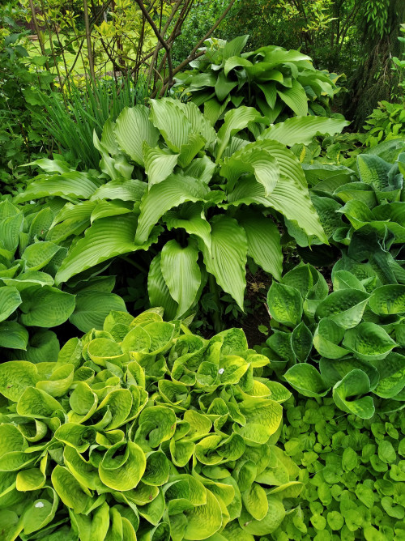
From the image, the width of the cupped leaf at (343,307) is estimated at 0.5 ft.
The straight-line distance between the chartreuse hosta clump at (187,198) and the cupped leaf at (343,307) is 1.9 ft.
The width of the chartreuse hosta clump at (187,198) is 3.1 ft.
